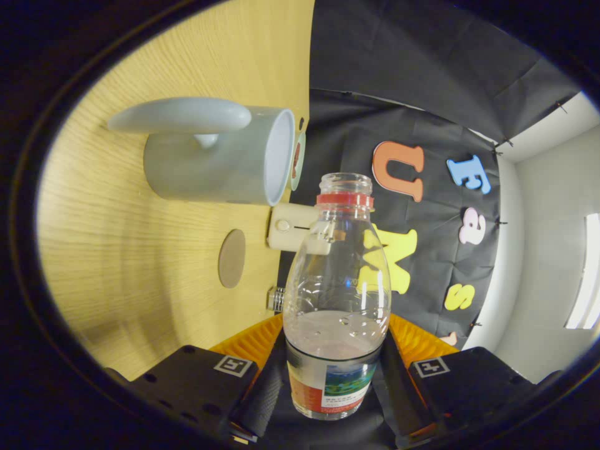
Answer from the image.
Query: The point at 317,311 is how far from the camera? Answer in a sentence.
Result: The camera is separated from the point at 317,311 by 9.0 centimeters.
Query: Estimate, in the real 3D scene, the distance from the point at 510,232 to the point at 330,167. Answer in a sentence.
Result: From the point at 510,232 to the point at 330,167 it is 155.6 centimeters.
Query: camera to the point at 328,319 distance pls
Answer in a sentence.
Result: The point at 328,319 has a depth from the camera of 8.8 centimeters.
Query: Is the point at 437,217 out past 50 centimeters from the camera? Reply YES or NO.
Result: YES
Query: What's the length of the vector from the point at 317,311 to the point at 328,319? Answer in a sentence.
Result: Going straight from the point at 317,311 to the point at 328,319 covers 0.7 centimeters.
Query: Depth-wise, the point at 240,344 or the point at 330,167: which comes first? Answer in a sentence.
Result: In the comparison between the point at 240,344 and the point at 330,167, the closer to the camera is the point at 240,344.
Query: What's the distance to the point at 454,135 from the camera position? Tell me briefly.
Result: The point at 454,135 sits 85.7 centimeters from the camera.
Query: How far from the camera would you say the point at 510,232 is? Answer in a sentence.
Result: Relative to the camera, the point at 510,232 sits at a depth of 96.3 centimeters.
